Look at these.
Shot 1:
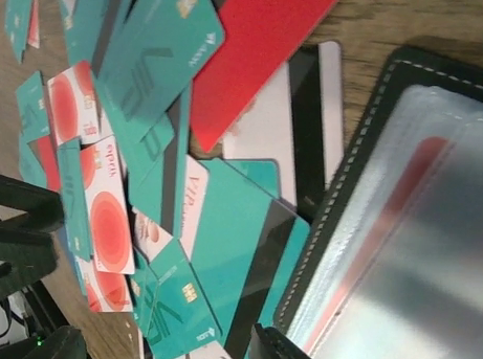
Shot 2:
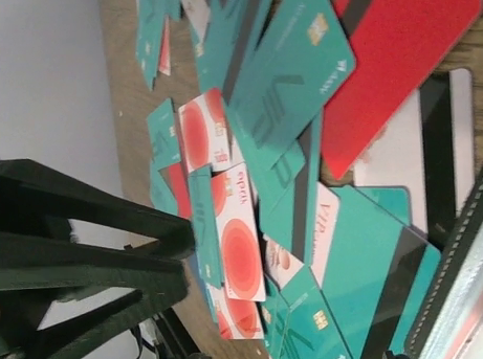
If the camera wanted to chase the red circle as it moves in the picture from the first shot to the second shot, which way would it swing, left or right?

right

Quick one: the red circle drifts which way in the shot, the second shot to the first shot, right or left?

left

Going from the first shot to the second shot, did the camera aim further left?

yes

